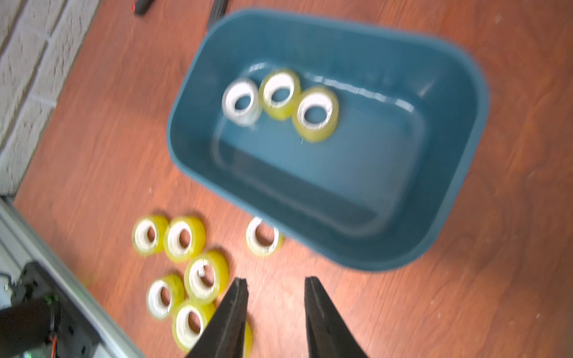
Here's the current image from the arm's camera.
Along the viewing direction, how far away is the yellow-tinted roll located at (203, 294) in millimetres? Number only.
Answer: 225
How far away does the yellow tape roll located at (160, 310) sit from the point where this was shot in millimetres? Number only.
Answer: 241
What's the minimum gripper opening that fits around the yellow-tinted roll located at (203, 294) in millimetres? Number only.
Answer: 52
how far apart the yellow tape roll located at (160, 310) and the yellow-tinted roll located at (203, 294)
Give it in millimetres. Number only.
Answer: 67
